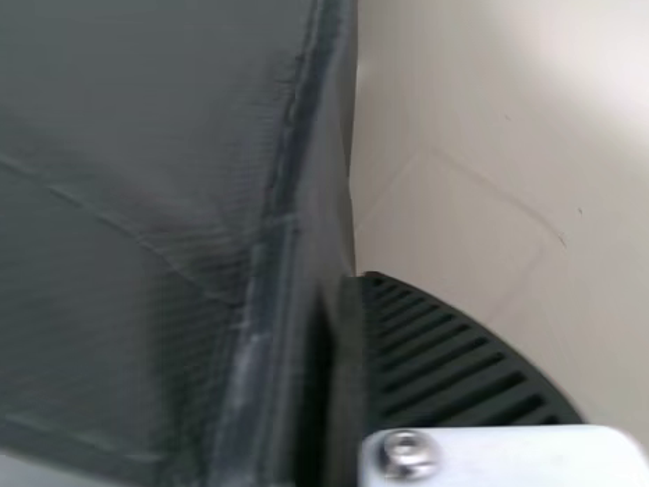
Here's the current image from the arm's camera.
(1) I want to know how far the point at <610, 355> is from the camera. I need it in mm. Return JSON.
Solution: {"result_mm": 136}
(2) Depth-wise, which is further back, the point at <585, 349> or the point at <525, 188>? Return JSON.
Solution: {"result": "point at <525, 188>"}
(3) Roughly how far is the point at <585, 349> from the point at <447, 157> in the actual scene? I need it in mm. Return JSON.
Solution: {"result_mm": 78}
